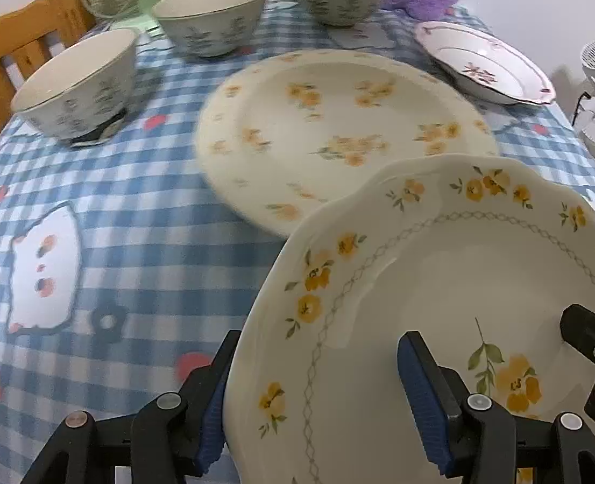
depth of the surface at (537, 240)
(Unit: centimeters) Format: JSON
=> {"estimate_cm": 13.3}
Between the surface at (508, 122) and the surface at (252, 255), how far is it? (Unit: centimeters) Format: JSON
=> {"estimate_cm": 27.4}
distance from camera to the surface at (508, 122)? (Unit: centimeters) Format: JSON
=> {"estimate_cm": 26.3}
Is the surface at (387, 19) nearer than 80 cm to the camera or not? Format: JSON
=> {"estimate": true}
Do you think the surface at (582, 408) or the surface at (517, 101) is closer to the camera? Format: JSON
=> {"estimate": "surface at (582, 408)"}
